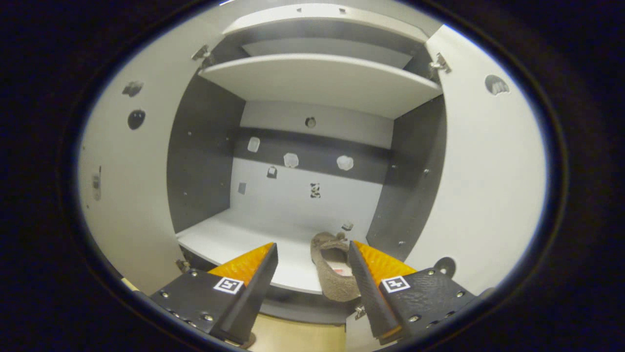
Prompt: distance from camera to the spot at pixel 204,168?
Response: 13.9 inches

Prompt: Report the point-to-point distance between the spot at pixel 302,178 and the spot at pixel 348,153.
Response: 6.4 inches

Prompt: Can you measure the spot at pixel 373,97 to the spot at pixel 204,168?
Response: 18.6 inches

Prompt: how far away is the spot at pixel 348,153 from the camera in this shot
Response: 17.6 inches

Prompt: For the spot at pixel 373,97 and the spot at pixel 284,136, whose distance to the camera is larger?
Response: The spot at pixel 284,136

